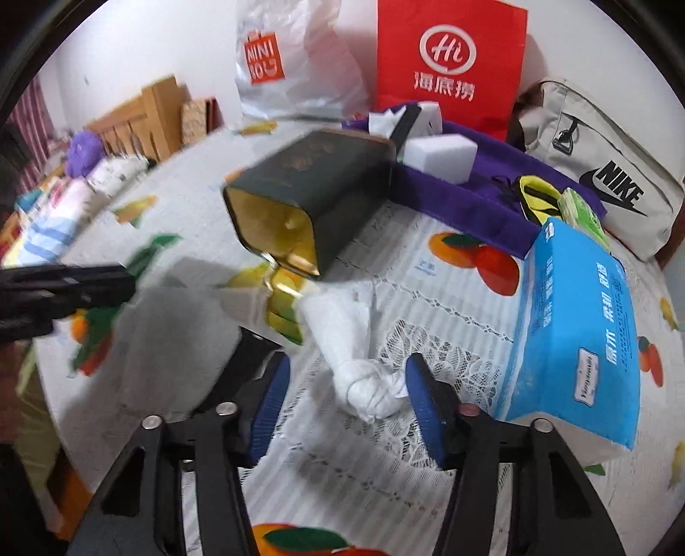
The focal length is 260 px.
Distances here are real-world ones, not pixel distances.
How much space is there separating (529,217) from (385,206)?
14.3 centimetres

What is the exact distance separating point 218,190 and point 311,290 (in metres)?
0.18

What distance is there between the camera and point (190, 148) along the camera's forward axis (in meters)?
0.35

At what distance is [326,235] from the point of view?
0.519 feet

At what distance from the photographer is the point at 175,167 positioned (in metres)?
0.31

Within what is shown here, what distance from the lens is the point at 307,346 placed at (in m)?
0.15

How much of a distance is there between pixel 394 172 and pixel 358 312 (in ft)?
0.43

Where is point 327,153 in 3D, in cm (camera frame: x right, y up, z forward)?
(-1.5, 9.9, 17.1)

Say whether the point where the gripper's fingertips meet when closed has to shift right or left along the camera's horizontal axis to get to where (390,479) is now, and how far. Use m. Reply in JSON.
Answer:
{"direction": "right", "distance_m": 0.020}

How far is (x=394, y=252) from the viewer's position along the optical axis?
200 mm

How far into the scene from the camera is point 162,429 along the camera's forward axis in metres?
0.06

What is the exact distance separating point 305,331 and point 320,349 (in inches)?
0.64

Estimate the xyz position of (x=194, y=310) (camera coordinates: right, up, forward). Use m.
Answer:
(-0.108, -0.014, 0.163)

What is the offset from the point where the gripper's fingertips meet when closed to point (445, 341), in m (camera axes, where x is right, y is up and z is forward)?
(0.060, 0.005, 0.027)

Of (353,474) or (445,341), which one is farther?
(445,341)

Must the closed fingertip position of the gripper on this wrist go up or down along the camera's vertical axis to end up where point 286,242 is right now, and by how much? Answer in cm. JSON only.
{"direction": "up", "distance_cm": 6.8}

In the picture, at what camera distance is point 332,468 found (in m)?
0.11

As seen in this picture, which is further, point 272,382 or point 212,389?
point 212,389

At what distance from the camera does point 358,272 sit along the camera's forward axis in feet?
0.62

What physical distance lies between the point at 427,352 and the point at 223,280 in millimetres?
152

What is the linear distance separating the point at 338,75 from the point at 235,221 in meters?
0.33

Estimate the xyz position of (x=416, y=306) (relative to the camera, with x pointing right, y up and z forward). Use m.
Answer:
(0.045, -0.010, 0.172)

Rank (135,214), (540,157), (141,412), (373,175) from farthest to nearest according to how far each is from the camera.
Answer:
1. (540,157)
2. (135,214)
3. (373,175)
4. (141,412)

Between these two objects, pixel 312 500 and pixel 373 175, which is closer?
pixel 312 500

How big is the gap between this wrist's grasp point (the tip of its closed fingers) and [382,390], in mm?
21

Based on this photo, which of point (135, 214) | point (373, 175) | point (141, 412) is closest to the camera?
point (141, 412)

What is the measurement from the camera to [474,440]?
6.0cm
